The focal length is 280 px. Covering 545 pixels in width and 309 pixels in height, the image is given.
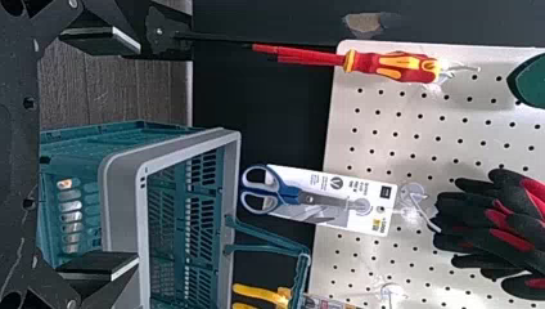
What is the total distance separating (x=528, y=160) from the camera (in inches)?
15.05

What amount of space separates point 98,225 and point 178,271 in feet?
0.859

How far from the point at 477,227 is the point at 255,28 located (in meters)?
0.449

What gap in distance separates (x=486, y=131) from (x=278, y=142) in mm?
315

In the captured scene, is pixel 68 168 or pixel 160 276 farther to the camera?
pixel 160 276

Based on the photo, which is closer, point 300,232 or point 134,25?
point 134,25

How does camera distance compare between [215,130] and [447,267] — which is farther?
[447,267]

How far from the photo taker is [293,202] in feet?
1.291

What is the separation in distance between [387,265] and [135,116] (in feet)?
1.482

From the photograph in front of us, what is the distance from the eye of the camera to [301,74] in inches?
18.77

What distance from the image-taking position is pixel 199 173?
39.6 cm

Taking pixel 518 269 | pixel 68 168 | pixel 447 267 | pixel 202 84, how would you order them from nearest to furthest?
pixel 68 168
pixel 518 269
pixel 447 267
pixel 202 84

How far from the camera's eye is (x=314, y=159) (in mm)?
498

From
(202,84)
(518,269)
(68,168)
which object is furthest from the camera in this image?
(202,84)

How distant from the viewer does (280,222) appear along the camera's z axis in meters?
0.517

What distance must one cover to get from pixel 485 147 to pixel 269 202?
31.8 cm

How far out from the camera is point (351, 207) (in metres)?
0.375

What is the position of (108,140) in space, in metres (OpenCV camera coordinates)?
(-0.175, -0.013, 0.294)

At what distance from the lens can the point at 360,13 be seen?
0.457 metres

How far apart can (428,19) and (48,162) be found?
0.520 metres

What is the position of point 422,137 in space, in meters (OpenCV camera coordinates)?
(0.219, -0.024, 0.406)

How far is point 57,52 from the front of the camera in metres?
0.274

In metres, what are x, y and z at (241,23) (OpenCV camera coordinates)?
(-0.058, -0.236, 0.505)
